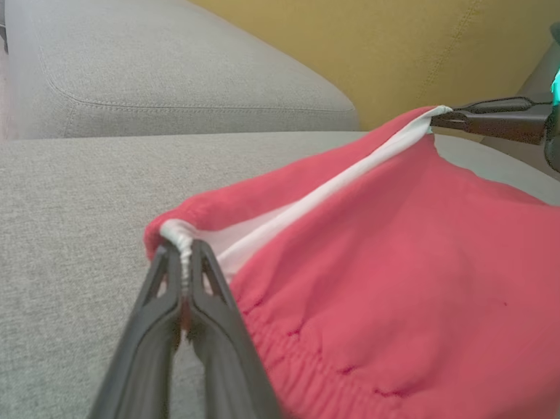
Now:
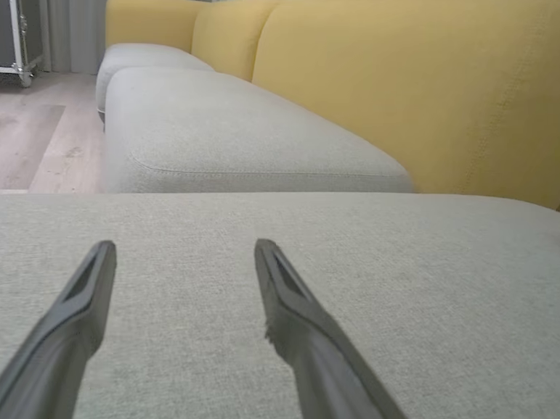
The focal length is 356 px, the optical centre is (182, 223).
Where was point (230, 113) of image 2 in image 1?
[168, 31]
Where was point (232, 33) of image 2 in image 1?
out of view
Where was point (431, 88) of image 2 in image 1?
[382, 13]
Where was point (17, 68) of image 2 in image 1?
out of view
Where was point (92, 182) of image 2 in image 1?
out of view
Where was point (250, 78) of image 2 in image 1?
out of view
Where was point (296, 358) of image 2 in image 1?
on the gripper
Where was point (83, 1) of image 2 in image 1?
out of view
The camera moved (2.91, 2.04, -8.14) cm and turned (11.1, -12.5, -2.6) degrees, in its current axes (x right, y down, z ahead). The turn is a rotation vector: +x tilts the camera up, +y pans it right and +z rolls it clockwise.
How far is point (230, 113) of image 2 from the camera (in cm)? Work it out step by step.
In image 1: (168, 31)
Lens distortion: small
With the camera's turn undone = (168, 31) rotated by (-11.1, 12.5, 2.6) degrees = (251, 112)
Disparity in x = 251 − 230 = 21 px
Pixels from centre = 251 − 182 = 69 px
Depth = (focal length × move right − pixels from centre × move ahead) ÷ disparity = (356 × 2.91 − 69 × (-8.14)) ÷ 21 = (1035.96 − (-561.66)) ÷ 21 = 1597.62 ÷ 21 = 76.1 cm
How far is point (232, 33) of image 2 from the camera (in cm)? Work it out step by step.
In image 1: out of view, so can't triangulate
Depth by eye ≈ 175.6 cm
